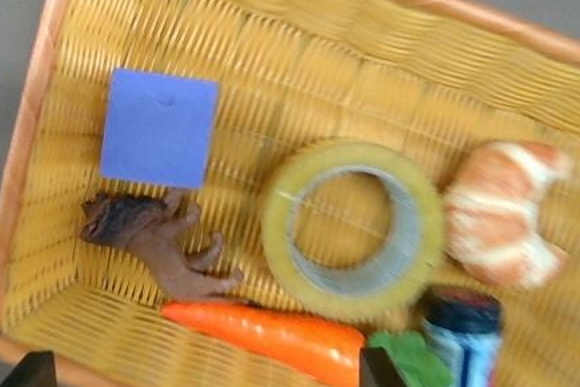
[request] Along the gripper's pointing direction, how far is the fingertip plane from the purple block near (x=158, y=130)? No need to be exact. Say it as you would aloud.
[reply] Thirteen centimetres.
[request] Where does the yellow basket near (x=324, y=46) sit, left or right, with respect to the gripper?
[reply] Right.
[request] How far is the tape near (x=383, y=283) from the end of the gripper fingers? No need to be exact. Say it as you would aloud.
[reply] Nineteen centimetres.
[request] What move in the plane perpendicular to the gripper's axis makes the tool tip face the purple block near (x=158, y=130) head-on? No need to be exact. Say it as you would aloud.
[reply] Left by four centimetres; up by seven centimetres.
[request] How far forward of the tool tip is the yellow basket near (x=324, y=46), along the tool axis? No need to be exact. Say it as you would aloud.
[reply] Nineteen centimetres.
